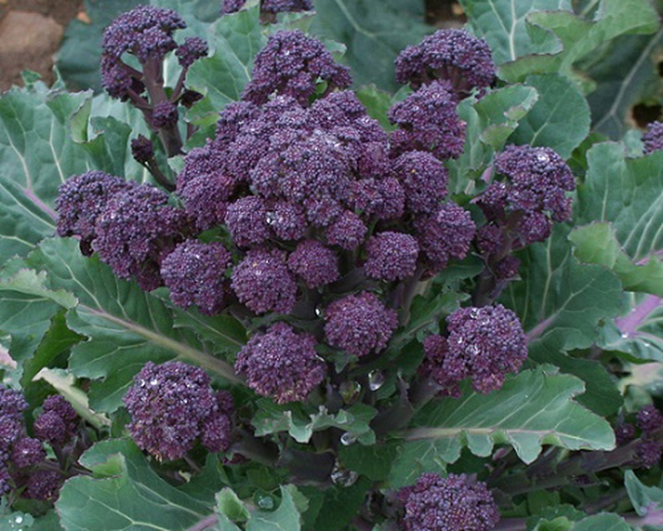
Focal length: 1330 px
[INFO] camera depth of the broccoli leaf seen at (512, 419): 60.3 centimeters.
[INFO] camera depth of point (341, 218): 56.7 centimeters.
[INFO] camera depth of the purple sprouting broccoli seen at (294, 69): 63.6 centimeters.
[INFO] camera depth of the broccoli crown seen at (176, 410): 57.4 centimeters.
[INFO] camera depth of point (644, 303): 74.2 centimeters.
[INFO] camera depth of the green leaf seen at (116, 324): 65.4 centimeters.
